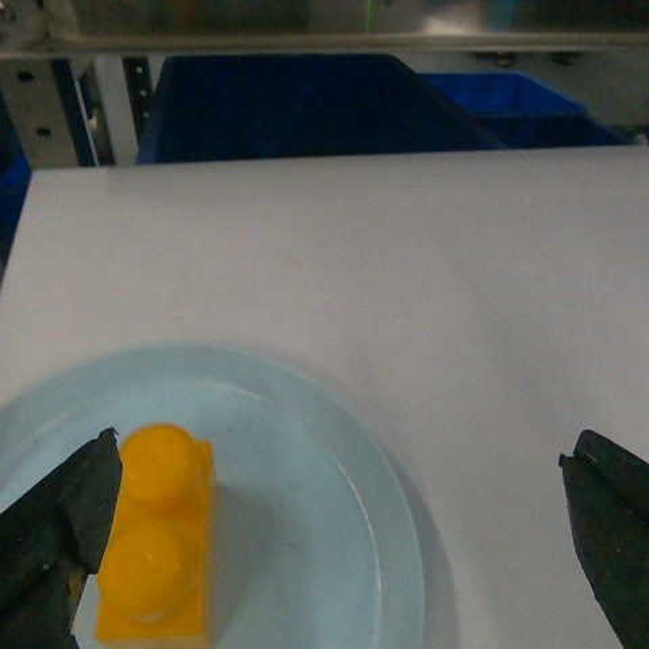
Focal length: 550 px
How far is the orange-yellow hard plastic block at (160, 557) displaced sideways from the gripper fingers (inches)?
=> left 1.8 in
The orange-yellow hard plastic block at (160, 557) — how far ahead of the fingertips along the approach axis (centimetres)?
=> 2.6 cm
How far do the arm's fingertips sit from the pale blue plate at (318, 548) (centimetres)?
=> 12.1 cm
